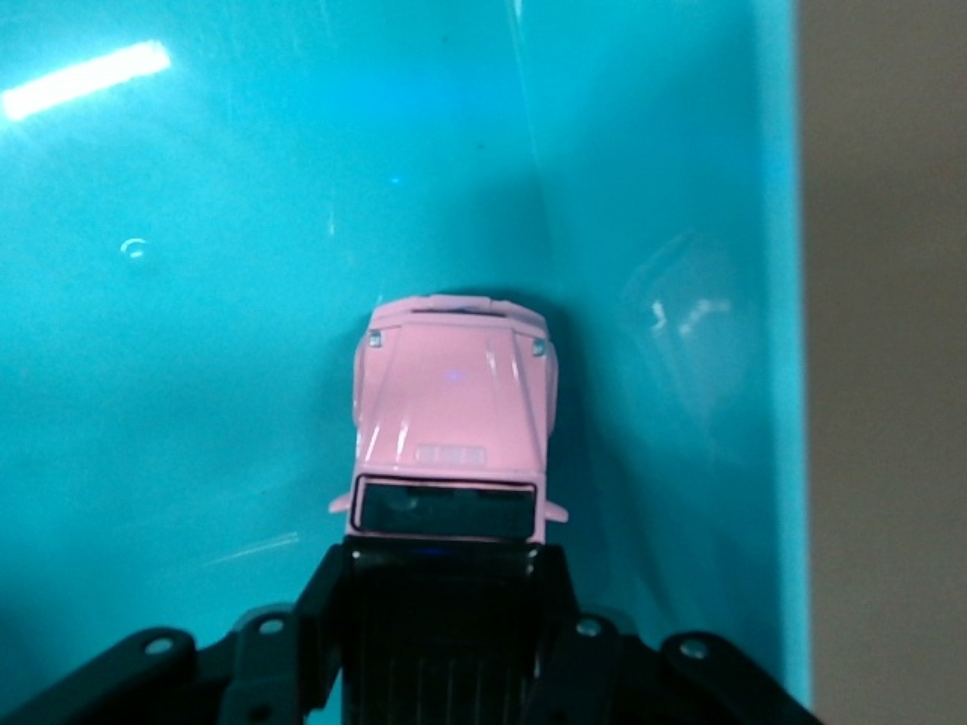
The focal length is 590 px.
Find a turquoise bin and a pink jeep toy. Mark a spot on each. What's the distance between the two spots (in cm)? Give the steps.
Turquoise bin: pixel (290, 165), depth: about 14.3 cm
Pink jeep toy: pixel (455, 391), depth: about 13.0 cm
Offset across the image: about 6.9 cm
Depth offset = 14.3 - 13.0 = 1.3 cm
Total distance = sqrt(offset across the image^2 + depth offset^2) = sqrt(6.9^2 + 1.3^2) = 7.0 cm
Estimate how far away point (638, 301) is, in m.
0.138
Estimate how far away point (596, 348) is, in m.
0.153
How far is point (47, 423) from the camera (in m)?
0.157
